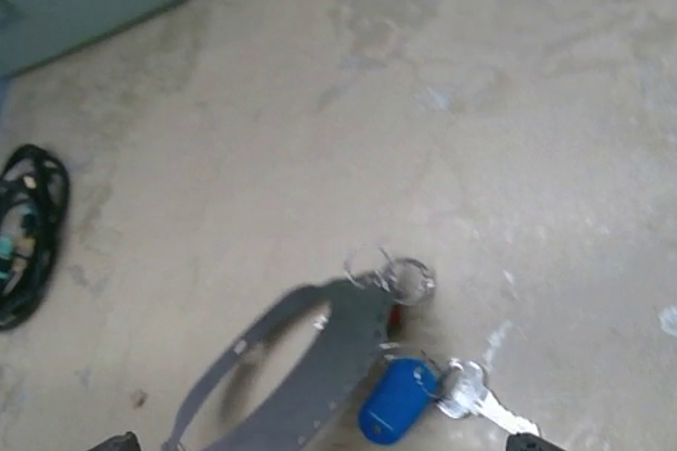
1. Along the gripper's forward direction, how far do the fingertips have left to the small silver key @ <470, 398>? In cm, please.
8.1 cm.
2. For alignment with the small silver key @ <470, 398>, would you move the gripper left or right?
Right.
